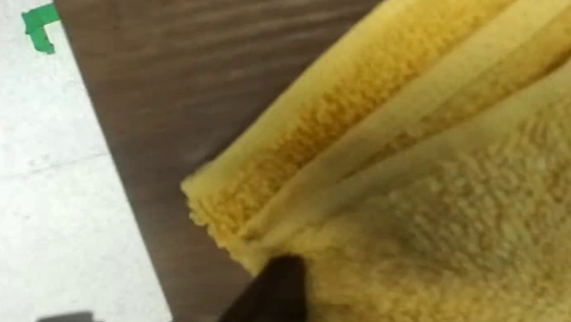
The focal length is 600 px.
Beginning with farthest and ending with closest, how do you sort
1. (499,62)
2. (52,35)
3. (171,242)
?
(52,35) → (171,242) → (499,62)

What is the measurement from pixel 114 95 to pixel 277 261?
0.178ft

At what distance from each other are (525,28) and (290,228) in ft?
0.22

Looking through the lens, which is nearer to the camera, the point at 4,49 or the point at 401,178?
the point at 401,178

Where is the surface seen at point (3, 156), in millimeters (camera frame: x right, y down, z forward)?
(-394, -5, 898)

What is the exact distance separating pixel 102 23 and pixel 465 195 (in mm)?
90

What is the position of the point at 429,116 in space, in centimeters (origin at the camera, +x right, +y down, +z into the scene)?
(3.2, -1.0, 13.0)

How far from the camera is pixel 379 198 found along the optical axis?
0.13 meters

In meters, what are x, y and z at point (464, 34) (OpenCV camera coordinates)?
(0.038, -0.027, 0.127)

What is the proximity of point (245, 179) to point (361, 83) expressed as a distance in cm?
3.5

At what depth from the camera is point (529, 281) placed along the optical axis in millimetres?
133

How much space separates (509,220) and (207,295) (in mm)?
80

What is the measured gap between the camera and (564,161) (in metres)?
0.13

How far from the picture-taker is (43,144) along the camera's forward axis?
886mm

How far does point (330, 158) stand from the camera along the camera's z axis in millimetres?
136

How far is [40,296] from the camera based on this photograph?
3.155 feet

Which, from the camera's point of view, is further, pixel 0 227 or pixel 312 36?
pixel 0 227

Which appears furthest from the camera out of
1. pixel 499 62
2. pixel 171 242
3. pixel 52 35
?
pixel 52 35

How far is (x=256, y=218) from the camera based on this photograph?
141mm

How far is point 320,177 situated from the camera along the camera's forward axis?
136 millimetres

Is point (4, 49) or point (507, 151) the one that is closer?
point (507, 151)

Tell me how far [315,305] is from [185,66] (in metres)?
0.06

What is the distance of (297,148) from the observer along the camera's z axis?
138mm
